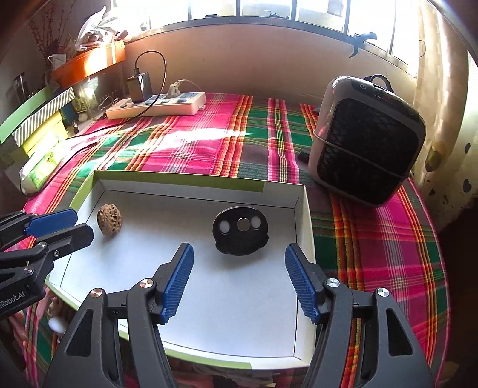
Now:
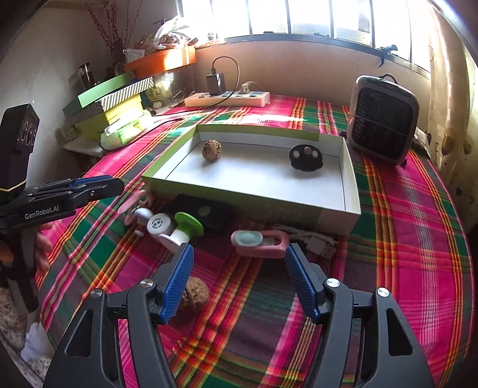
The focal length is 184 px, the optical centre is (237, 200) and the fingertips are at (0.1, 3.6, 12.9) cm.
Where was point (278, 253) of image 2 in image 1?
out of view
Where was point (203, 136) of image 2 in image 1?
[106, 184]
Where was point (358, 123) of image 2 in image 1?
[329, 153]
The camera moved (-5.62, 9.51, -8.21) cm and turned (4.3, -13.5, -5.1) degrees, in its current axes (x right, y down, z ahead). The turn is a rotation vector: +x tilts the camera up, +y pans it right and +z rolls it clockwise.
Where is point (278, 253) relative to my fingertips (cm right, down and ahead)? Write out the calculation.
In image 1: out of view, so can't triangulate
Estimated depth ≈ 14.5 cm
Right of the camera ≈ 3.4 cm
Down from the camera ≈ 4.4 cm
From the fingertips = (right, down, depth) − fingertips = (3.4, 4.4, 14.5) − (0.1, 3.6, 12.9) = (3.3, 0.8, 1.6) cm
Between the fingers? maybe
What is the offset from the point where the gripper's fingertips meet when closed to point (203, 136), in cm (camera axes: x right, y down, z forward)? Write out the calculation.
In image 1: (106, 184)
Lens distortion: significant, but it mostly cancels in the depth
Corrected for the turn = (106, 184) rotated by (-4.3, 13.5, 5.1) degrees = (164, 191)
Parallax in y = 191 − 136 = 55 px
Pixels from centre = 191 − 200 = -9 px
Depth = (focal length × move down − pixels from centre × move ahead) ÷ parallax = (184 × 9.51 − (-9) × (-8.21)) ÷ 55 = (1749.84 − 73.89) ÷ 55 = 1675.95 ÷ 55 = 30.5 cm
Right of the camera ≈ -6.0 cm
Down from the camera ≈ -11.1 cm
From the fingertips = (right, down, depth) − fingertips = (-6.0, -11.1, 30.5) − (0.1, 3.6, 12.9) = (-6.1, -14.7, 17.6) cm
Between the fingers? no
